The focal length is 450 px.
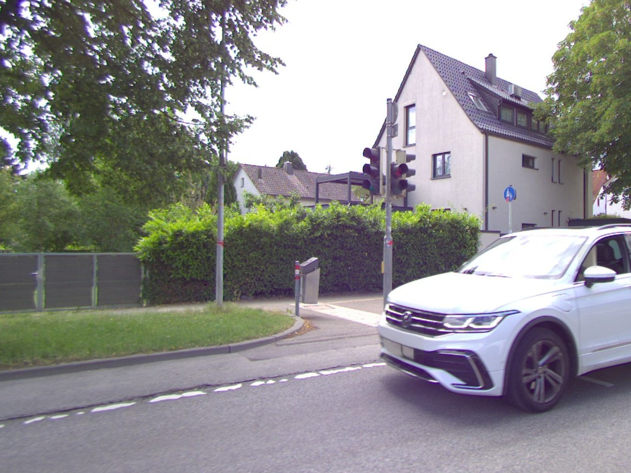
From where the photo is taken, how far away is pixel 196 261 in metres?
13.8

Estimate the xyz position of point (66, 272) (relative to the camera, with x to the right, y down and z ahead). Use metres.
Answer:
(-6.78, 0.94, 13.24)

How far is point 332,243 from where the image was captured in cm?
1396

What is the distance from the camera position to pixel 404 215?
1410cm

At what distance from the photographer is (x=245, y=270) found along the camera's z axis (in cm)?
1403

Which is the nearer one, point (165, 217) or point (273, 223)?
point (273, 223)

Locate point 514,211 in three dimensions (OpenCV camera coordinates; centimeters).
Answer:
(987, -120, 2155)

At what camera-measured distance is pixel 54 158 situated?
825 cm

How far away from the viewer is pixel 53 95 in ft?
25.9

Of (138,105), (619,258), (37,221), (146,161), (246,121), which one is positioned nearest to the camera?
(619,258)

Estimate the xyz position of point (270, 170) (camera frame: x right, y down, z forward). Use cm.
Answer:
(-396, -576, 4150)

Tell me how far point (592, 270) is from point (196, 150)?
6558 millimetres

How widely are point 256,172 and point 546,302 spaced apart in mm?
37181

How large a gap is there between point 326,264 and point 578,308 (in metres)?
10.3

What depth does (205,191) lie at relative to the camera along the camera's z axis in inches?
1270

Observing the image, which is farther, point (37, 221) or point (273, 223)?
point (37, 221)

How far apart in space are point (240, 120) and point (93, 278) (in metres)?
7.49

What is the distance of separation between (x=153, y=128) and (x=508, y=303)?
7.07 metres

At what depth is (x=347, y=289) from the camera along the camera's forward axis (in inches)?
551

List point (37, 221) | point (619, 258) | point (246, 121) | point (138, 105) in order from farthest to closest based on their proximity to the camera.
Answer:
point (37, 221) → point (246, 121) → point (138, 105) → point (619, 258)

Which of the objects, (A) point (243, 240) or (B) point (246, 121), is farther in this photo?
(A) point (243, 240)

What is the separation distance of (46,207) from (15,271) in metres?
16.0

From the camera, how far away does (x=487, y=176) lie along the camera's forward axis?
20277 millimetres
